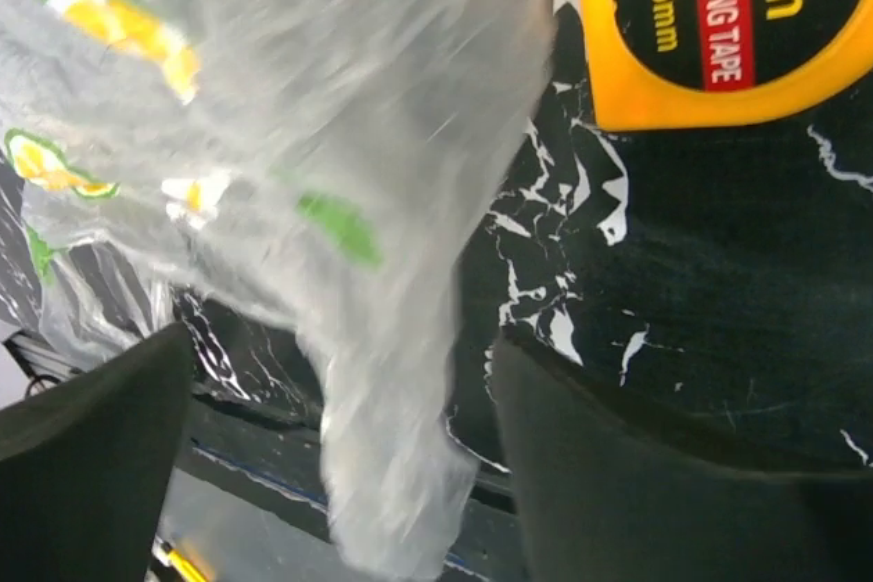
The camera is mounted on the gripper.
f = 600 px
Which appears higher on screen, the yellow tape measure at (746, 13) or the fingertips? the yellow tape measure at (746, 13)
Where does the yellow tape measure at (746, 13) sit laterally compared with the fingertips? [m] right 0.074m
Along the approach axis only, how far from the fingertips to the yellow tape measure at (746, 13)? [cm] roughly 2.1cm
